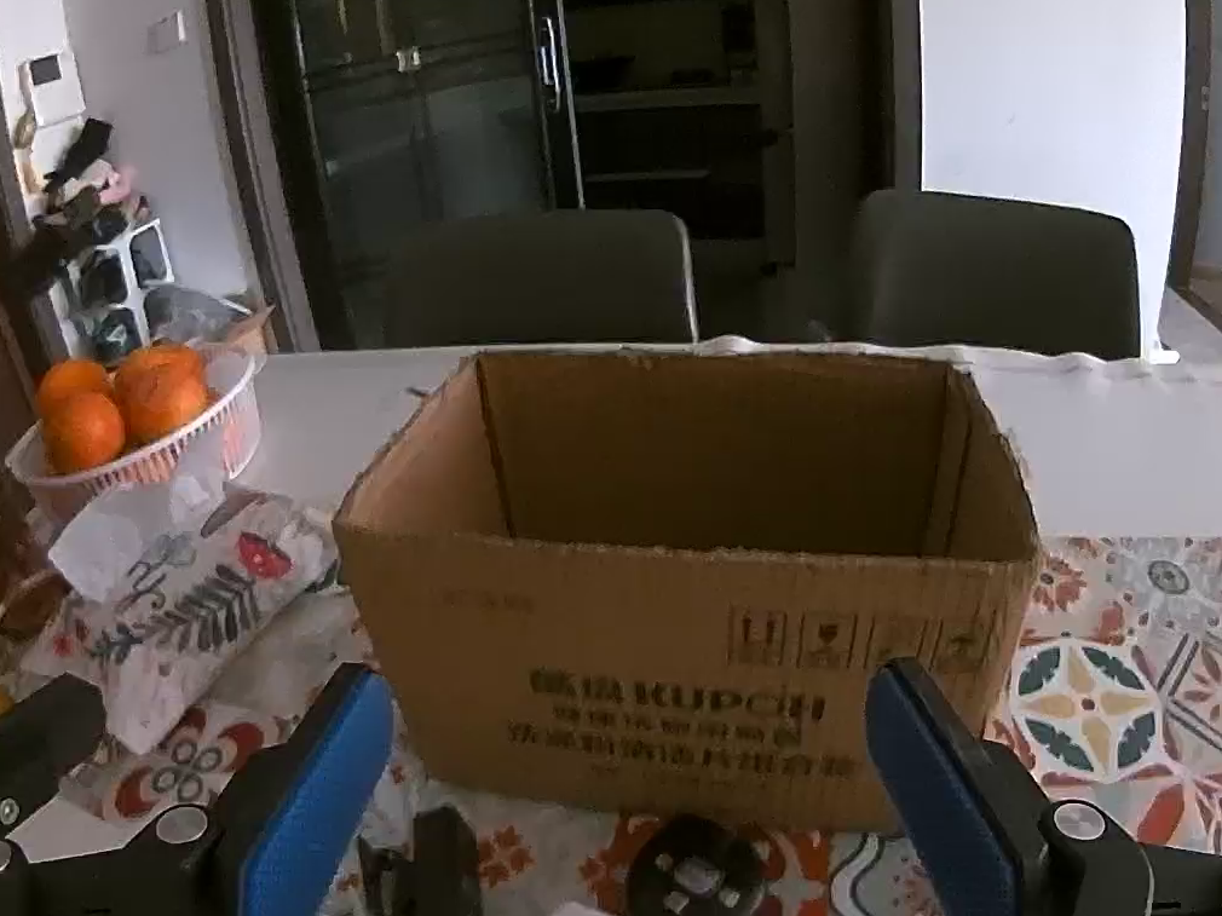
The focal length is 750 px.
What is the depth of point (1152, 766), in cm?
27.4
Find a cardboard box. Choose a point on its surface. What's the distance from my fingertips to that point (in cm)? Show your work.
Where the fingertips would meet: pixel (632, 678), depth ≈ 12.9 cm
Cardboard box: pixel (630, 581), depth ≈ 21.7 cm
Forward = object depth − fingertip depth = 21.7 − 12.9 = 8.8 cm
Right of the fingertips ≈ 0.0 cm
Down from the fingertips ≈ -0.5 cm
Straight-line distance = √(forward² + right² + down²) = √(8.8² + 0.0² + (-0.5)²) = 8.8 cm
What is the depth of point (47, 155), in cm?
143.9
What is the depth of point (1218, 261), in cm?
266.4
